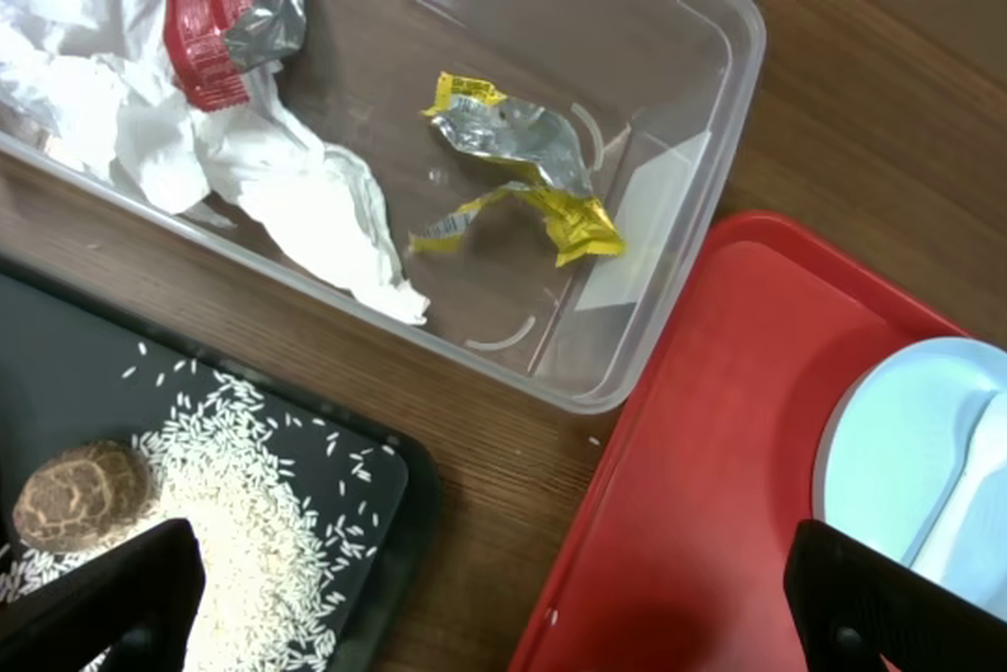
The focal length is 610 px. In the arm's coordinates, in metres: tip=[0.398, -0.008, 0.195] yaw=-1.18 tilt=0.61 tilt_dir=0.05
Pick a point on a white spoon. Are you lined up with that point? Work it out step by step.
White spoon: at (996, 430)
Where the gripper would land if lowered straight down: (401, 453)
Offset right in the picture: about 0.357 m
Offset up in the picture: about 0.012 m
Picture right, in the arm's axes = (cos(yaw), sin(yaw)) = (cos(-1.18), sin(-1.18)) = (0.381, -0.925)
Picture up, in the arm's axes = (-sin(yaw), cos(yaw)) = (0.925, 0.381)
Move = offset right * picture right + offset up * picture up = 0.357 * (0.381, -0.925) + 0.012 * (0.925, 0.381) = (0.147, -0.326) m
Target = tip + move = (0.398, -0.008) + (0.147, -0.326) = (0.545, -0.334) m
Distance to move = sqrt(0.147^2 + (-0.326)^2) = 0.358 m
Lined up (within 0.02 m)? 0.358 >= 0.02, so no
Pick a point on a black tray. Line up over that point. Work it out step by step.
Black tray: at (19, 348)
Where the gripper would land if lowered straight down: (401, 453)
Offset right in the picture: about -0.166 m
Offset up in the picture: about 0.046 m
Picture right, in the arm's axes = (cos(yaw), sin(yaw)) = (cos(-1.18), sin(-1.18)) = (0.381, -0.925)
Picture up, in the arm's axes = (-sin(yaw), cos(yaw)) = (0.925, 0.381)
Move = offset right * picture right + offset up * picture up = -0.166 * (0.381, -0.925) + 0.046 * (0.925, 0.381) = (-0.021, 0.171) m
Target = tip + move = (0.398, -0.008) + (-0.021, 0.171) = (0.377, 0.163) m
Distance to move = sqrt((-0.021)^2 + 0.171^2) = 0.172 m
Lined up to begin with (within 0.02 m)? 0.172 >= 0.02, so no
